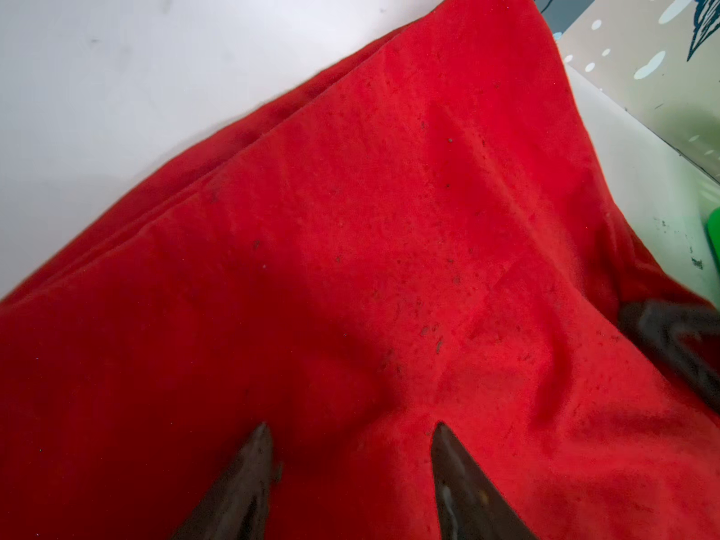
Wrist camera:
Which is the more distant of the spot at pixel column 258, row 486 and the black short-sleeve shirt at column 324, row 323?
Not found.
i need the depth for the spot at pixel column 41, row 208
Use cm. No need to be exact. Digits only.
9
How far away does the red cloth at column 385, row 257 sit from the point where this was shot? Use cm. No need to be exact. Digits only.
13
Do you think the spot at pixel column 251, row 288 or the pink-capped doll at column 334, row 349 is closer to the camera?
Not in the image.
